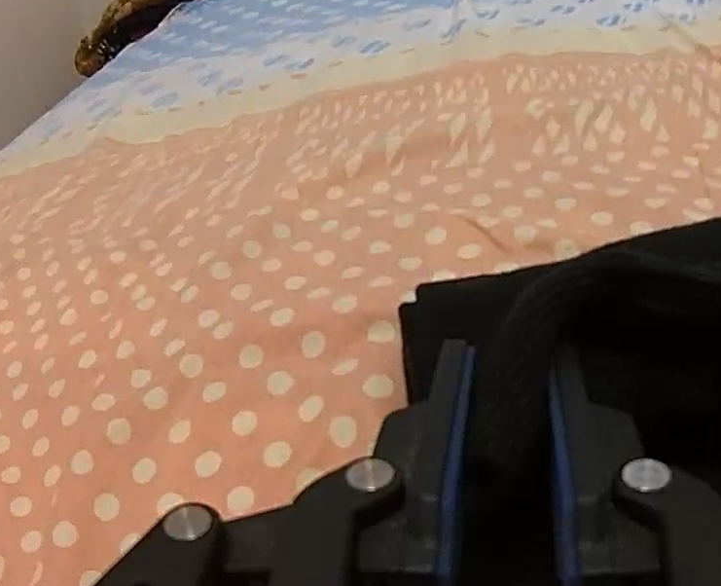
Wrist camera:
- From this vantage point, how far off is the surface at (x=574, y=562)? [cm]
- The surface at (x=574, y=562) sits about 6.2 centimetres away.
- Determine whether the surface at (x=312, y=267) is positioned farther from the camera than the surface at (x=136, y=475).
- Yes.
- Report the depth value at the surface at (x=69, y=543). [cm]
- It's 16.2 centimetres away.
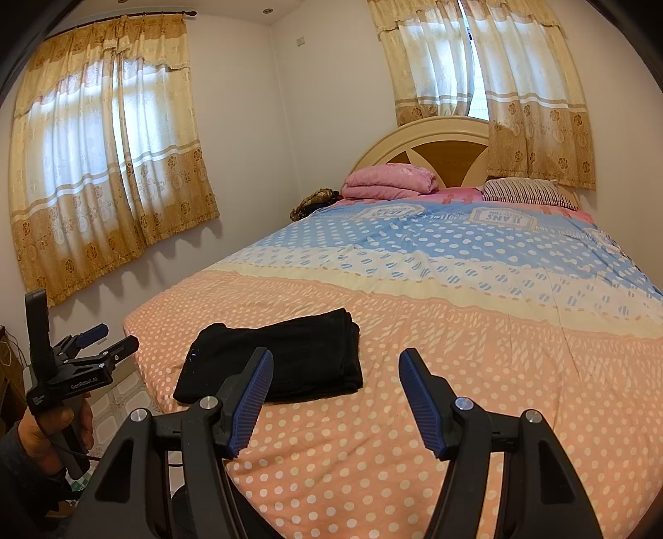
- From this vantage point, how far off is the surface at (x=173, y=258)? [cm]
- The surface at (x=173, y=258) sits about 151.4 centimetres away.
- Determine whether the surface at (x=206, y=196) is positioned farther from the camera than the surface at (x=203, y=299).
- Yes.
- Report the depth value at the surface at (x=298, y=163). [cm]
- It's 232.9 centimetres away.
